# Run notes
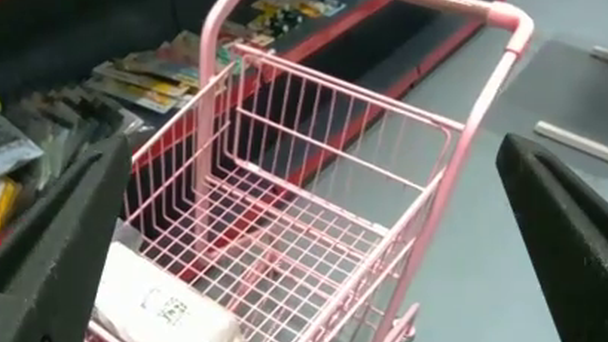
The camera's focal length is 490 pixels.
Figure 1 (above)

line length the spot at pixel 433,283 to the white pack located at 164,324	1.1 meters.
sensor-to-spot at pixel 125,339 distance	0.5 meters.
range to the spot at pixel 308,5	1.4 meters.
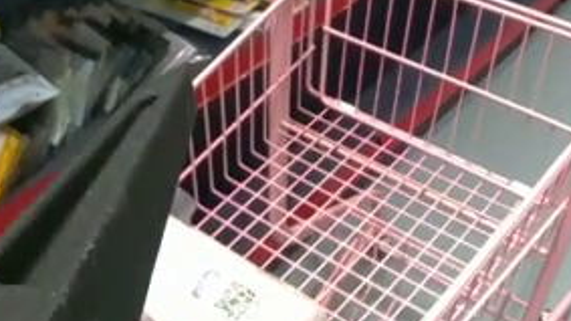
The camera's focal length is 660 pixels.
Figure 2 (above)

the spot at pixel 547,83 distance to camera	1.7 meters.
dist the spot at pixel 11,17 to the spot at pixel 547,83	1.3 meters.
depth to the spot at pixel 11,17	1.1 meters.
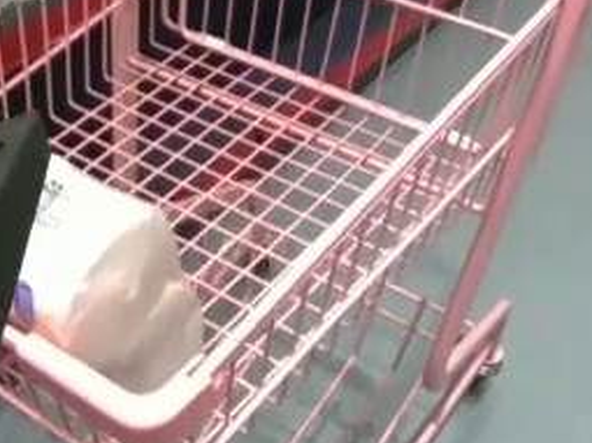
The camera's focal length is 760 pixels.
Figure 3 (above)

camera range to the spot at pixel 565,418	1.1 meters.
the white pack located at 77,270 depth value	0.3 meters.
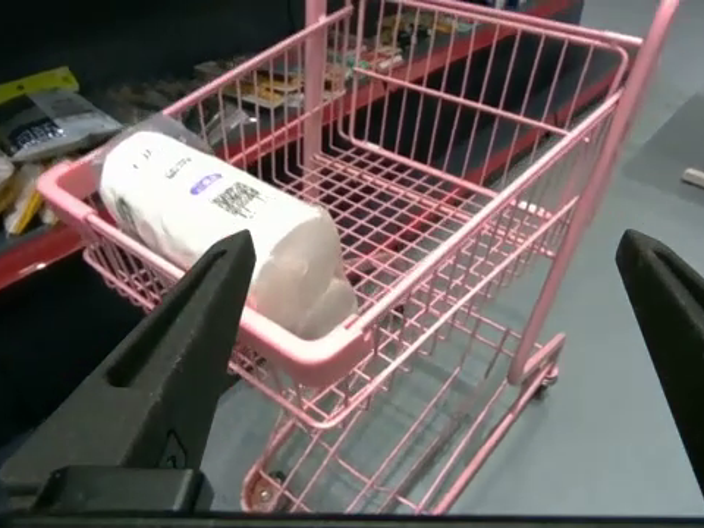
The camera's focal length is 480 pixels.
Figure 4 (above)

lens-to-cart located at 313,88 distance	0.7 meters.
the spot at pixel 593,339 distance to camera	1.1 meters.
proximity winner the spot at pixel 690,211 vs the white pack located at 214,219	The white pack located at 214,219.
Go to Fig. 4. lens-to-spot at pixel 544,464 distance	0.9 meters.
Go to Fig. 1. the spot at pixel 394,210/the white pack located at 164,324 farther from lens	The spot at pixel 394,210.
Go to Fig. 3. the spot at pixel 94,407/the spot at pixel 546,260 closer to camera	The spot at pixel 94,407.
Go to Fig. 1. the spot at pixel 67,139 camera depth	0.9 meters.
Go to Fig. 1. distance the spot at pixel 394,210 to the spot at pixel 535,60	1.1 meters.
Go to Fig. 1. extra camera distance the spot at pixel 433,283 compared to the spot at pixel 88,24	0.3 meters.
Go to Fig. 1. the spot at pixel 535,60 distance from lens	2.2 meters.
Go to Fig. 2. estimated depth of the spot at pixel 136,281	0.1 meters.
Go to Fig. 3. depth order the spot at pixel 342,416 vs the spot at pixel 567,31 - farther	The spot at pixel 342,416.
